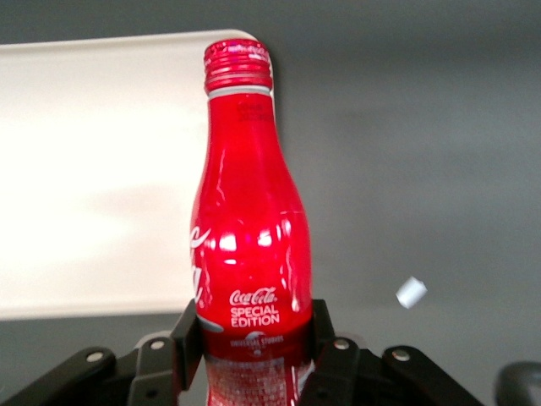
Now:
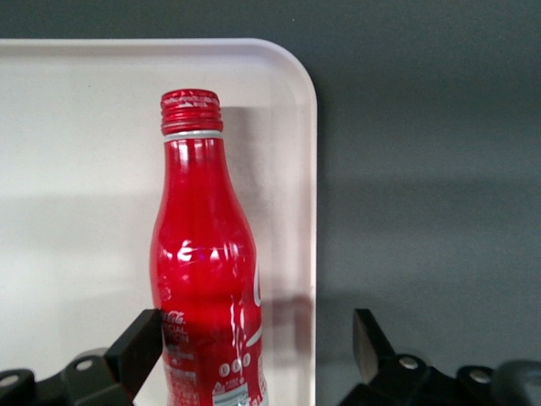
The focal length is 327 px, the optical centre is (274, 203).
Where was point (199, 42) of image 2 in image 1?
[197, 32]
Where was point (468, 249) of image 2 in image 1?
[370, 151]
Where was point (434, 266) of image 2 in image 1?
[349, 163]
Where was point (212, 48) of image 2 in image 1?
[205, 35]
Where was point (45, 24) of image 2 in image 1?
[107, 26]
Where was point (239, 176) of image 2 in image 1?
hidden
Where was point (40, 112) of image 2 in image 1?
[108, 80]
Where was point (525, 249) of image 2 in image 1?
[406, 150]
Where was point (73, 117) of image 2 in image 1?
[127, 82]
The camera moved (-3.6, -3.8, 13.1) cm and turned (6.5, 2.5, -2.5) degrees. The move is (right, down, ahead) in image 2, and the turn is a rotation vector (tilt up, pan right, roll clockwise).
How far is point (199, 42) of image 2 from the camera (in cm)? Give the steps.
Same point in image 1: (197, 32)
Lens distortion: small
Without the rotation = (197, 32) rotated by (-6.5, -2.5, 2.5) degrees = (193, 72)
Shift in y = 72 - 42 = 30 px
Pixels from centre = 72 - 203 = -131 px
Depth = (focal length * move down - pixels from centre * move ahead) / shift = (327 * (-3.8) - (-131) * 13.1) / 30 = (-1242.6 - (-1716.1)) / 30 = 473.5 / 30 = 15.8 cm
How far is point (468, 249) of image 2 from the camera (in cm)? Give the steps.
Same point in image 1: (370, 151)
Lens distortion: small
Without the rotation = (370, 151) rotated by (-6.5, -2.5, 2.5) degrees = (355, 193)
Shift in x = 355 - 468 = -113 px
Pixels from centre = 355 - 274 = 81 px
Depth = (focal length * move right - pixels from centre * move ahead) / shift = (327 * (-3.6) - 81 * 13.1) / (-113) = (-1177.2 - 1061.1) / (-113) = -2238.3 / (-113) = 19.8 cm
